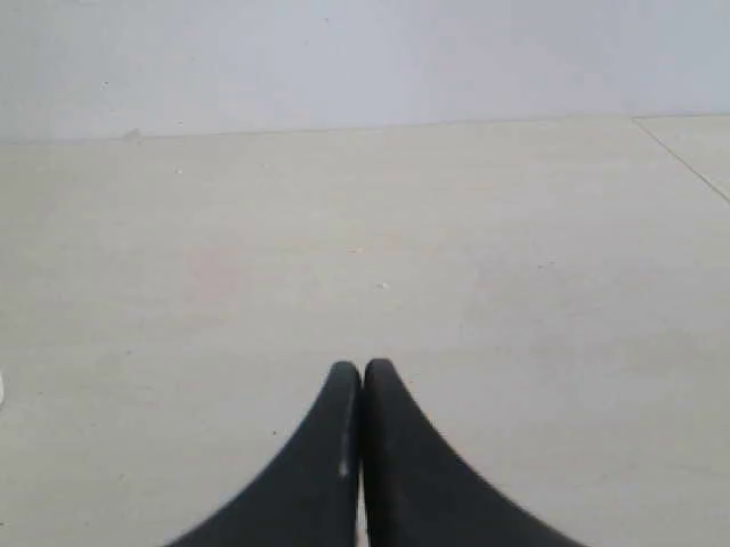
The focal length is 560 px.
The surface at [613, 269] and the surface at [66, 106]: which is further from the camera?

the surface at [66, 106]

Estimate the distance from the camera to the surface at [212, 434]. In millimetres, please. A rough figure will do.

318 mm

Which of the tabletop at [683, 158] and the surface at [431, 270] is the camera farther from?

the tabletop at [683, 158]

